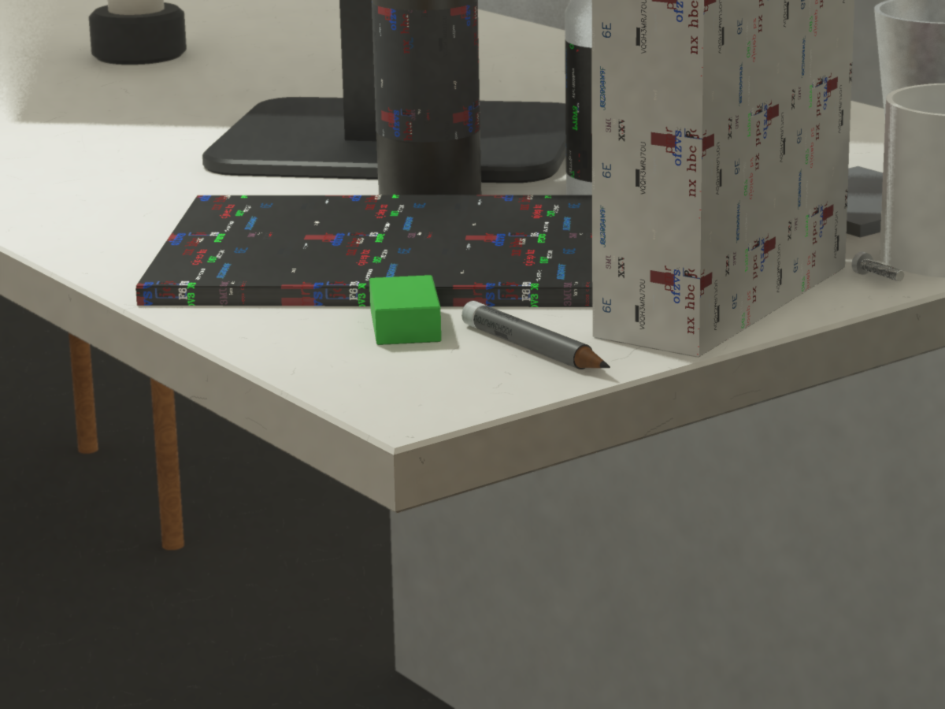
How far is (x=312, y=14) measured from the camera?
187.3cm

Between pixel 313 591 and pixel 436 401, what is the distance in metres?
1.88

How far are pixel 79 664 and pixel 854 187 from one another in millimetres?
1604

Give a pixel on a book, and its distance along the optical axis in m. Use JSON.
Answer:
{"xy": [375, 244], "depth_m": 1.228}

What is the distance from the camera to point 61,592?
2894mm

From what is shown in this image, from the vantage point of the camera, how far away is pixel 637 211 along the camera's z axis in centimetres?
107.6

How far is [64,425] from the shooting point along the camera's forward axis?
11.294ft

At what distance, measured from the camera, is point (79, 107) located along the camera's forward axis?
1.58 metres

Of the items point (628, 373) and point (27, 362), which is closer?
point (628, 373)

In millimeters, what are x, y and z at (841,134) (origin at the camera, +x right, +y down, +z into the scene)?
(187, -111, 1174)

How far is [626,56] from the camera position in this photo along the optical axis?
105.5 cm

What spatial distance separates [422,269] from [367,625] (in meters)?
1.65

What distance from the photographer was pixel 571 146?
1.32 meters

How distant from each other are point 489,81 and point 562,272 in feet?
1.58

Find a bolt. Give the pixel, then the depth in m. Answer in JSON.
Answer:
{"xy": [868, 265], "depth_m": 1.189}

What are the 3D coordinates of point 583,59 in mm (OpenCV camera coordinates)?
(62, -165, 1298)

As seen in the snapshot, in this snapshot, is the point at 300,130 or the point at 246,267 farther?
the point at 300,130

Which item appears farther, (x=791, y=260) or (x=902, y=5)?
(x=902, y=5)

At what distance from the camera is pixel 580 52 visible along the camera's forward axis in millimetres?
1298
